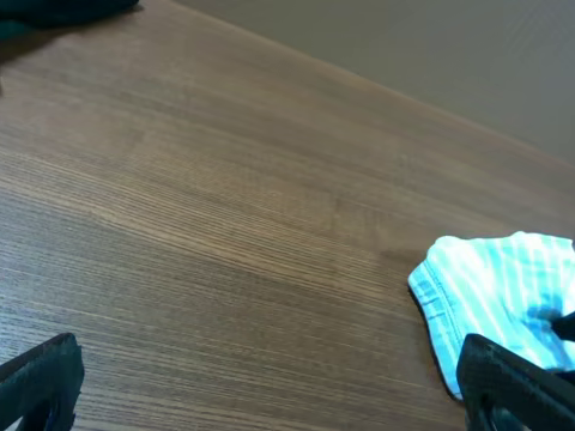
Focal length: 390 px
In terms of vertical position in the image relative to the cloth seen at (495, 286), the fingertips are further down.
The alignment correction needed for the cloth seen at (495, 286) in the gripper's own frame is 15 centimetres right and 9 centimetres down.
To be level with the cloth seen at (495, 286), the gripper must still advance 15 centimetres.
